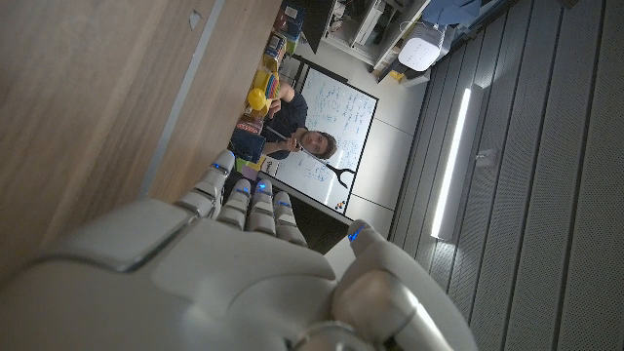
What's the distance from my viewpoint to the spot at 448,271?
around 1.68 m
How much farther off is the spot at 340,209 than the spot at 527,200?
around 0.83 m
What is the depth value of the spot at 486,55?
around 1.99 m
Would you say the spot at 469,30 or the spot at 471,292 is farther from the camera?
the spot at 469,30
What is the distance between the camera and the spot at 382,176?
around 2.54 m
